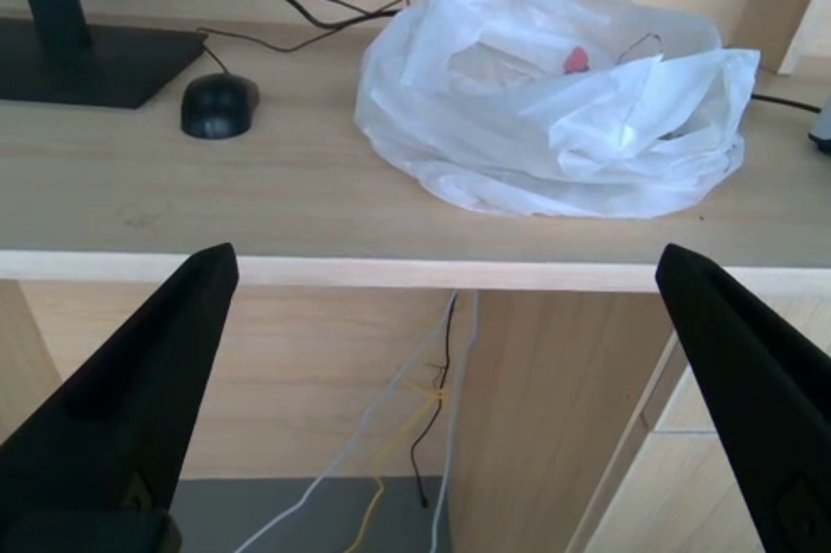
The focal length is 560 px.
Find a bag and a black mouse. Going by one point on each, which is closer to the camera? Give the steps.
Bag: pixel (555, 95), depth ≈ 24.9 cm
Black mouse: pixel (221, 96), depth ≈ 41.0 cm
Depths: 24.9 < 41.0
Closer: bag
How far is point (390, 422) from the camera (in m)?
1.107
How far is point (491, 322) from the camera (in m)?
0.819
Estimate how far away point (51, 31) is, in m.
0.497
